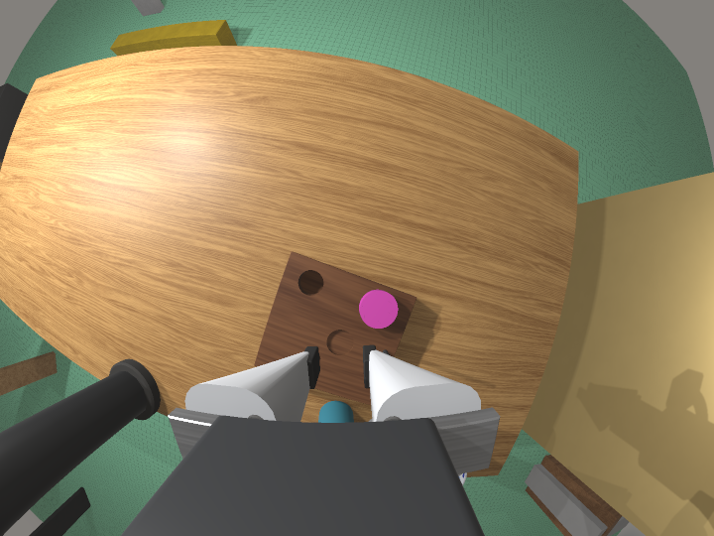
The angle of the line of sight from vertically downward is 4°.
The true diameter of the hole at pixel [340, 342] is 0.029 metres.
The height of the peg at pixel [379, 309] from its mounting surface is 0.013 metres.
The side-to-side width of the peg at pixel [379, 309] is 0.039 metres.
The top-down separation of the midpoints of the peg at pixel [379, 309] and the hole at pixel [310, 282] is 0.074 metres.
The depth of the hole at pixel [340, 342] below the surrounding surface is 0.004 metres.
